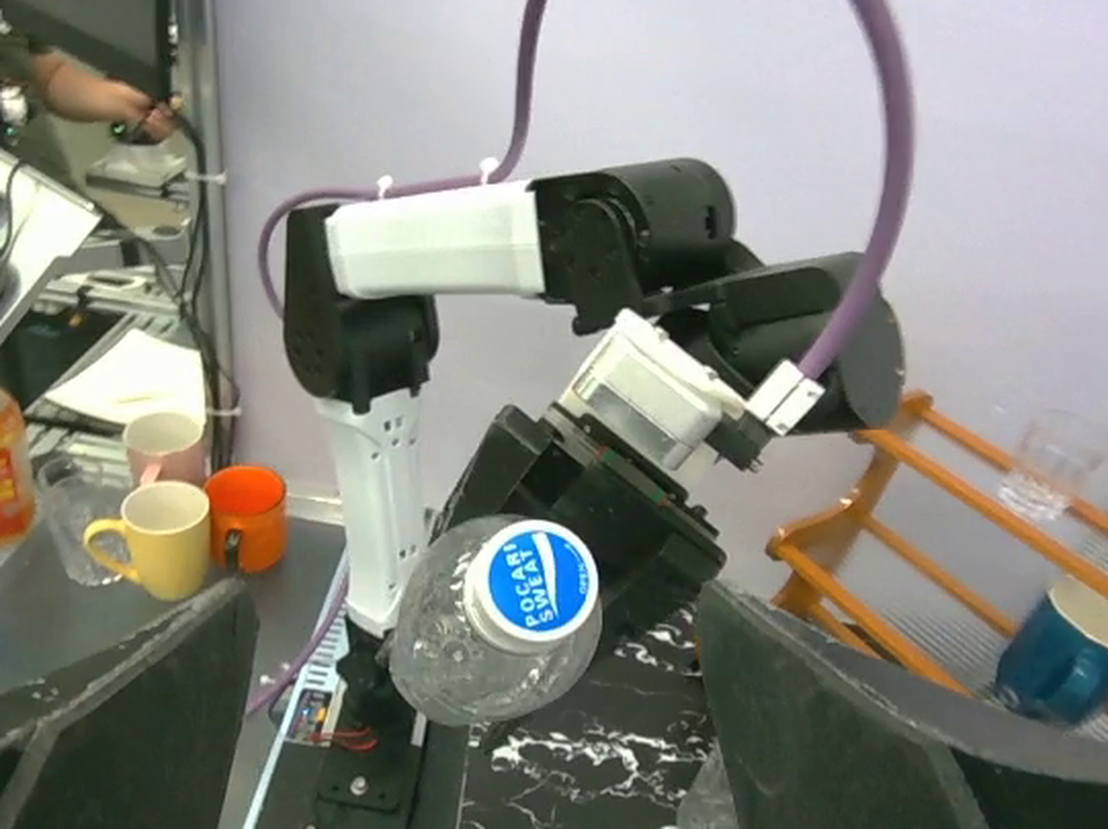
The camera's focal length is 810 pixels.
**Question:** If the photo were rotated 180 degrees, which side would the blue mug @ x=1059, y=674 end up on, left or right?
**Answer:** left

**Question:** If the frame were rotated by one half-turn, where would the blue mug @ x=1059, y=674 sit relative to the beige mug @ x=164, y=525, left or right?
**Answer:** left

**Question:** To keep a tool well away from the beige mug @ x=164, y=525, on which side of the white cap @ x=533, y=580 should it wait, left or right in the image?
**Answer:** right

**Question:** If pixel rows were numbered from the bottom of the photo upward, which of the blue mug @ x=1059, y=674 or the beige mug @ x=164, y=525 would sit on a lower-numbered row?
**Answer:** the blue mug

